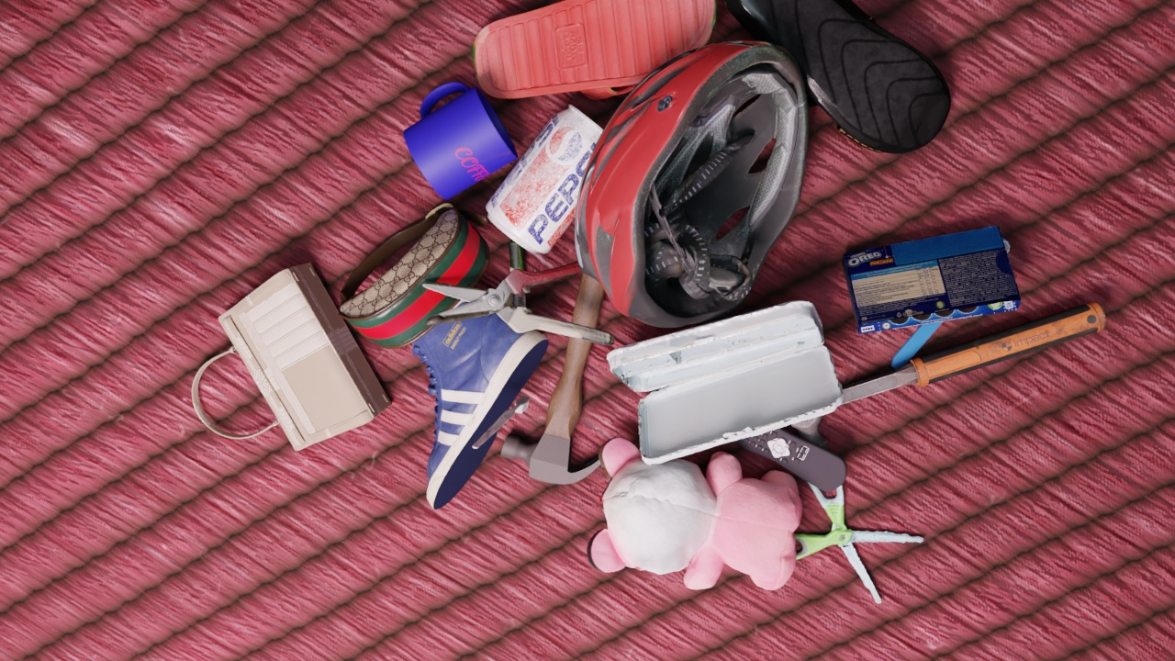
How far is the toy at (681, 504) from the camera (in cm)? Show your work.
Edges: (601, 499), (798, 526)
Real size ~ 20.1 cm
Size in pixels = sqrt((798 - 601)**2 + (526 - 499)**2) = 199 px
Focal length ~ 840 px
Depth = focal length * real size / size in pixels = 840 * 20.1 / 199 = 84.8 cm
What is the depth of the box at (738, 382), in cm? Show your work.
Edges: (638, 407), (829, 352)
Real size ~ 19.3 cm
Size in pixels = sqrt((829 - 638)**2 + (407 - 352)**2) = 199 px
Depth = focal length * real size / size in pixels = 840 * 19.3 / 199 = 81.5 cm
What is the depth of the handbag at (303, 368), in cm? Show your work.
Edges: (270, 277), (357, 428)
Real size ~ 18.7 cm
Size in pixels = sqrt((357 - 270)**2 + (428 - 277)**2) = 174 px
Depth = focal length * real size / size in pixels = 840 * 18.7 / 174 = 90.3 cm
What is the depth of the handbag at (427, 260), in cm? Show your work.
Edges: (354, 329), (470, 221)
Real size ~ 15.7 cm
Size in pixels = sqrt((470 - 354)**2 + (329 - 221)**2) = 158 px
Depth = focal length * real size / size in pixels = 840 * 15.7 / 158 = 83.5 cm
